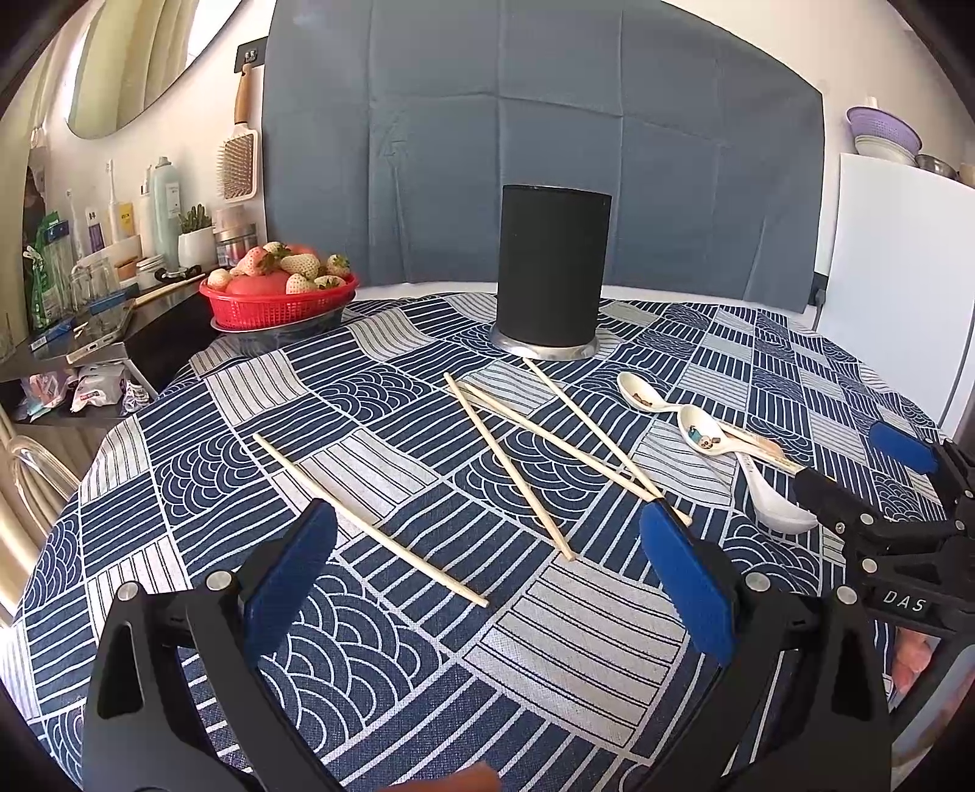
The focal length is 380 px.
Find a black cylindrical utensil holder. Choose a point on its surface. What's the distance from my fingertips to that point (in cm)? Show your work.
Where the fingertips would meet: at (485, 494), depth ≈ 13.1 cm
Black cylindrical utensil holder: at (553, 229), depth ≈ 30.0 cm
Ahead = object depth - fingertip depth = 30.0 - 13.1 = 16.9 cm
Right of the fingertips ≈ 5.9 cm
Down from the fingertips ≈ -18.0 cm
Distance = √(ahead² + right² + down²) = √(16.9² + 5.9² + (-18.0)²) = 25.4 cm
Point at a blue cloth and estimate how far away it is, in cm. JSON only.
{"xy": [563, 686], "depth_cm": 10.7}
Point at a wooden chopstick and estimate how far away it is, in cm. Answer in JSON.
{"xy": [543, 515], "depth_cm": 18.2}
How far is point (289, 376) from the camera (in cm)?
29.1
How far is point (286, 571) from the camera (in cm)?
7.3
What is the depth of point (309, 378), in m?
0.30
